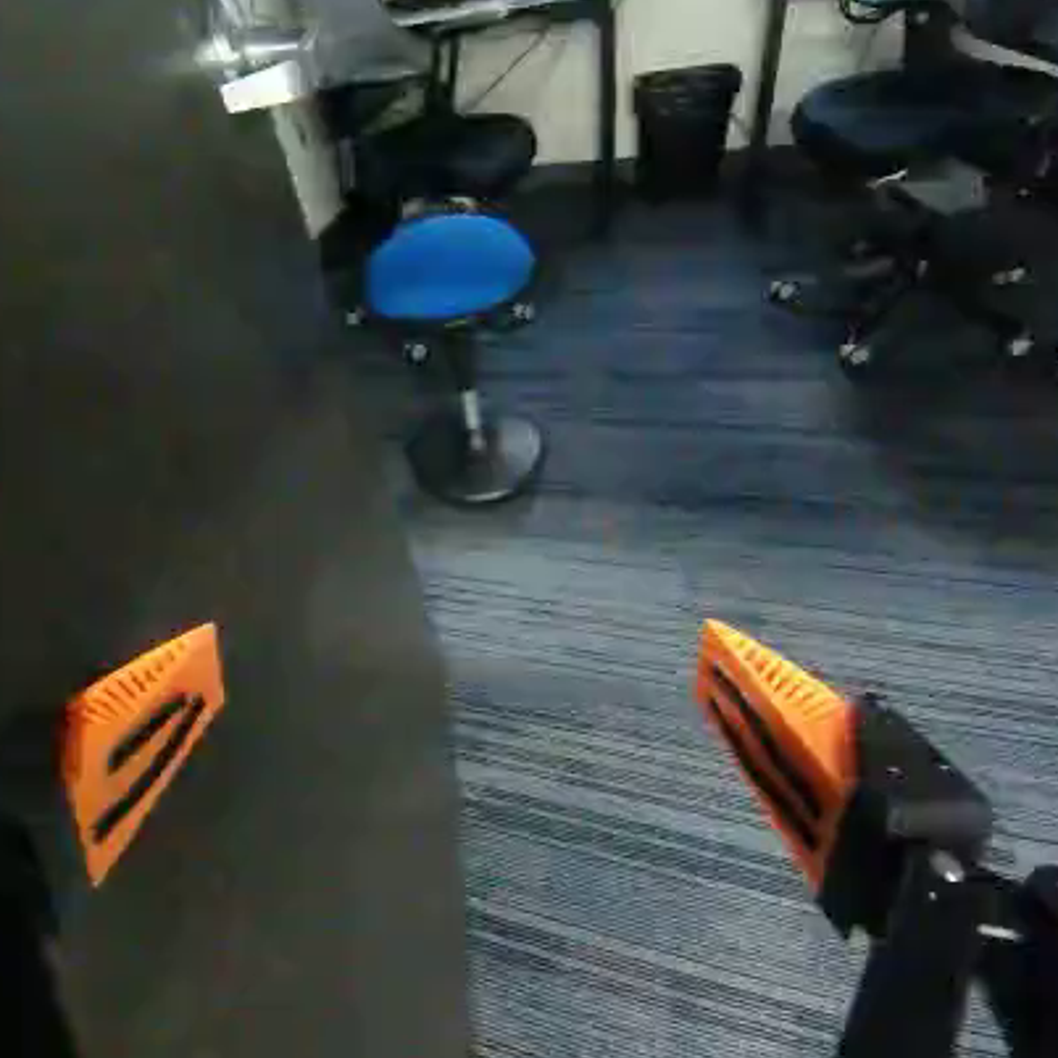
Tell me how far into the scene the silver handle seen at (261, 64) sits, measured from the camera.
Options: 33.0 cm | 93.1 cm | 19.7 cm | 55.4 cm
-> 33.0 cm
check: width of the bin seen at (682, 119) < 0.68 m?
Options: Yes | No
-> Yes
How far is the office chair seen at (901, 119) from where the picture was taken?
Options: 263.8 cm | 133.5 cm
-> 133.5 cm
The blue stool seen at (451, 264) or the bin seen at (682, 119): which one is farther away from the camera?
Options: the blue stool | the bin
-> the bin
